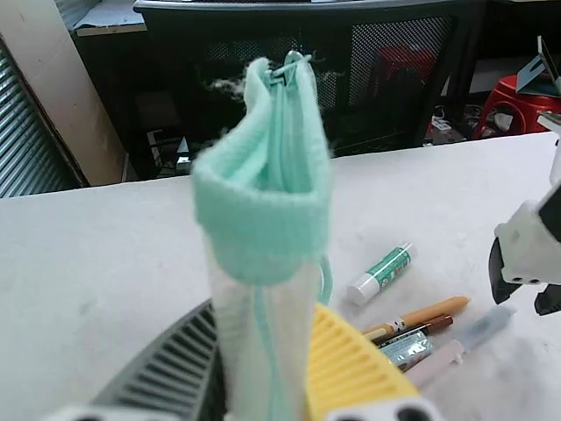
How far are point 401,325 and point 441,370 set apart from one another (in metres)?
0.041

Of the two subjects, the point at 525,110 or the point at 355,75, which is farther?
the point at 525,110

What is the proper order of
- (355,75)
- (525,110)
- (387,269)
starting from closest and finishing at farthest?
(387,269), (355,75), (525,110)

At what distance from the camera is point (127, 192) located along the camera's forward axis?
19.52 inches

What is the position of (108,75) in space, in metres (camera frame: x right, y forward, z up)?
(-0.629, 1.452, 0.499)

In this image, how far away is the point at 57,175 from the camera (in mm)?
1039

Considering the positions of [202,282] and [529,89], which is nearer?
[202,282]

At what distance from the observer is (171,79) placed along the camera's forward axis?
58.3 cm

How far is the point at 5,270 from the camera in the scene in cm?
39.6

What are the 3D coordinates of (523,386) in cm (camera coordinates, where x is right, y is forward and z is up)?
(16.9, 27.5, -12.1)

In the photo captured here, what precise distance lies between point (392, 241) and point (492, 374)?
150 millimetres

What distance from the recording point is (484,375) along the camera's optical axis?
282 millimetres

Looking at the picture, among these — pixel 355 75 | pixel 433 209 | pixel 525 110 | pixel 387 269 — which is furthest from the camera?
pixel 525 110

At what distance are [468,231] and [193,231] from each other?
287mm

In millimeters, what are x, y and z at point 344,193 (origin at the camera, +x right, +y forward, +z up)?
(77, 470, 23)

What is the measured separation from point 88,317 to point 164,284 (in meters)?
0.067

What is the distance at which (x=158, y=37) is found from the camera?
1.695 ft

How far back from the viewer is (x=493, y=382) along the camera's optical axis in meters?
0.278

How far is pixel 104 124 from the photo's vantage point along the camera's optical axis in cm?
131.9

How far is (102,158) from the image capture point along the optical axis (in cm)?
121.3

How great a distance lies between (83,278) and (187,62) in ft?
1.064

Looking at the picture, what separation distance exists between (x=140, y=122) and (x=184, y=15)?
122.1 centimetres

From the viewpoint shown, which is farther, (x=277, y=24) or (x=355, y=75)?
(x=355, y=75)
